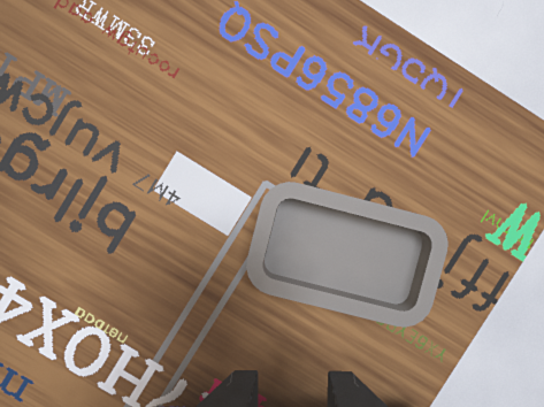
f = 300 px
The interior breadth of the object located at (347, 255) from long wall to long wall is 3.7 cm.
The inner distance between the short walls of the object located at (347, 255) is 7.1 cm.
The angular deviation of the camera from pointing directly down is 3 deg.
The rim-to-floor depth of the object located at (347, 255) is 1.0 cm.
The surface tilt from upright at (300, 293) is 89 deg.
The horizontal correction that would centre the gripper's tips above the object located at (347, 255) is 4.1 cm.
